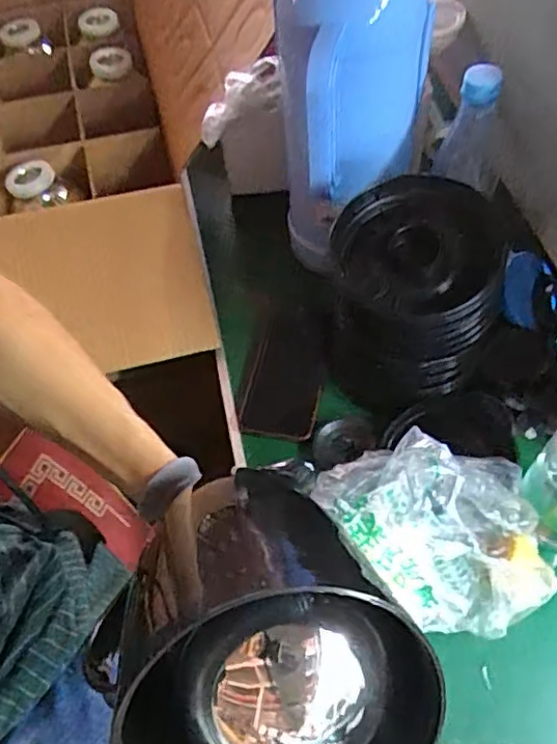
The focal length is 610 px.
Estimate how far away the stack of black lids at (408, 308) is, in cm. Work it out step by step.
Endpoints: (402, 174), (402, 411)
Real span: about 21.5 cm
Span in pixels = 411 - 174 = 237 px
Distance from the camera = focal length * real span / span in pixels = 610 * 21.5 / 237 = 55.3 cm
